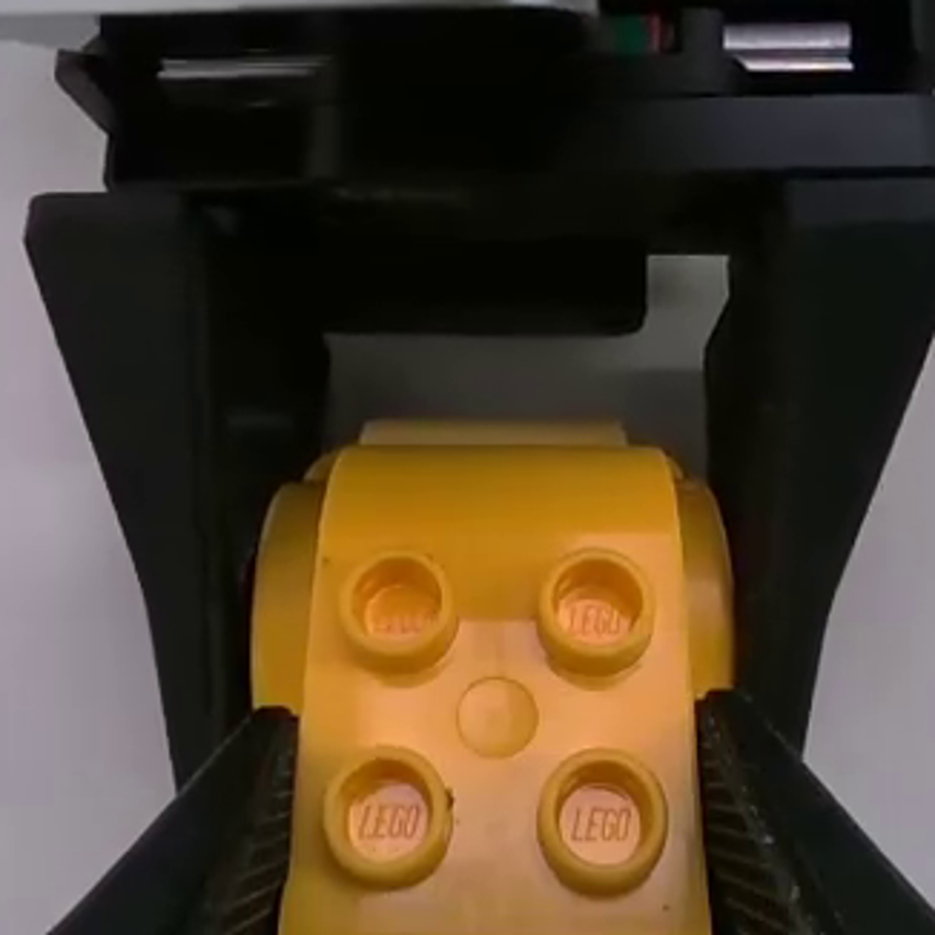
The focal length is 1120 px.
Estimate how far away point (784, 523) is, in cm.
11.5
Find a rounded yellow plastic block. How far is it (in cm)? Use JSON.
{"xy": [489, 626], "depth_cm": 9.4}
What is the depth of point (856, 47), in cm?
12.1
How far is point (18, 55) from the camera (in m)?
0.234
